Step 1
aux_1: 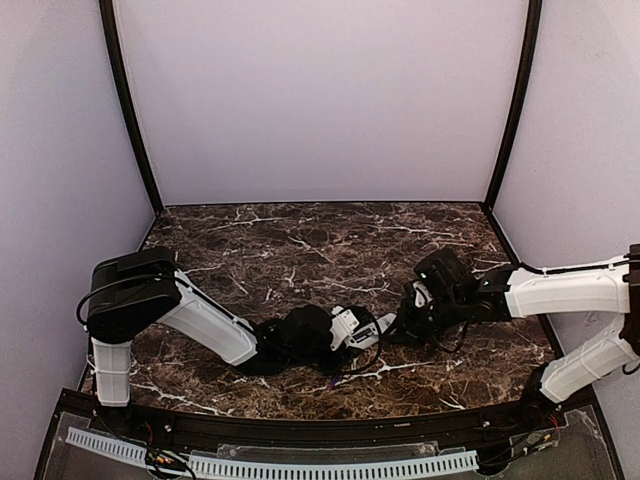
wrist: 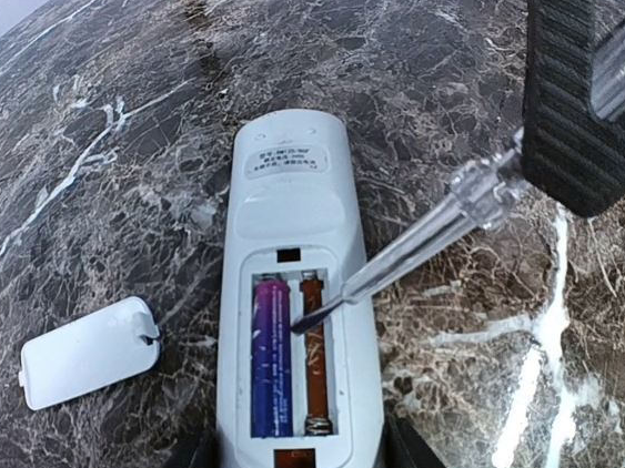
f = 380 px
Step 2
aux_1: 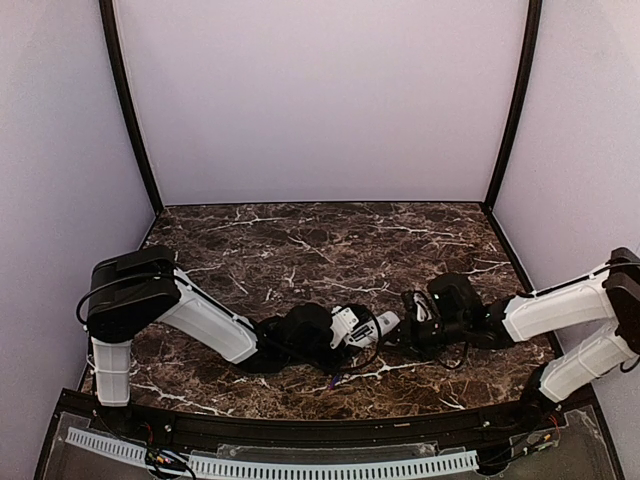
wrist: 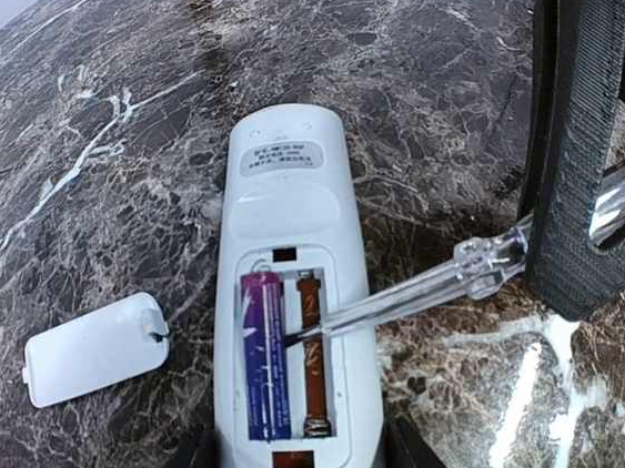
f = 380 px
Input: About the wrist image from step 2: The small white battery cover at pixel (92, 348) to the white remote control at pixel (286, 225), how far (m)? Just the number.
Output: 0.078
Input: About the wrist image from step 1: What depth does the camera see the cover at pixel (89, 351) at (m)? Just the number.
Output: 0.111
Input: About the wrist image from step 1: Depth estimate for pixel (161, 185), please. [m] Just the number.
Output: 0.153
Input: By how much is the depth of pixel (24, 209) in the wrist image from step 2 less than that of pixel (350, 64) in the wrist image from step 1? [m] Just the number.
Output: 0.038
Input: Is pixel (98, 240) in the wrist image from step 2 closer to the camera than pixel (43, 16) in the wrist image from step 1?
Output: yes
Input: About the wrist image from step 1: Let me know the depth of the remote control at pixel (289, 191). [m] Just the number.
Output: 0.117
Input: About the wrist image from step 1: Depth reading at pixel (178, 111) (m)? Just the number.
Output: 0.180
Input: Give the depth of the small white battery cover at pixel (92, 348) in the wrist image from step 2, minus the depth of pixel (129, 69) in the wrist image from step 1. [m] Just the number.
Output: -0.102
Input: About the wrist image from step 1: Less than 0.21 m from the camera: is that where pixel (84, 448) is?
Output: yes
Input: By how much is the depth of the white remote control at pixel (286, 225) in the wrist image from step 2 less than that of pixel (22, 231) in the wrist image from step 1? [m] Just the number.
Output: 0.036
